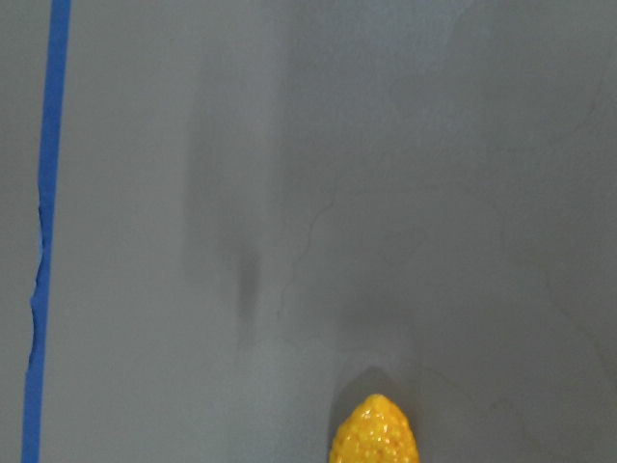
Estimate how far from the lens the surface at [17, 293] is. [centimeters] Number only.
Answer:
23.3
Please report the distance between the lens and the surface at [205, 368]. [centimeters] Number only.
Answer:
22.2
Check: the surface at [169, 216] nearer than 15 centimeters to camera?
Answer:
No.
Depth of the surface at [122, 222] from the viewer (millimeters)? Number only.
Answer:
221
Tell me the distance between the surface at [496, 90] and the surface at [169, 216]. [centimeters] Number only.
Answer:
16.1
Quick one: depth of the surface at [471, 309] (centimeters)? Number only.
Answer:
20.5
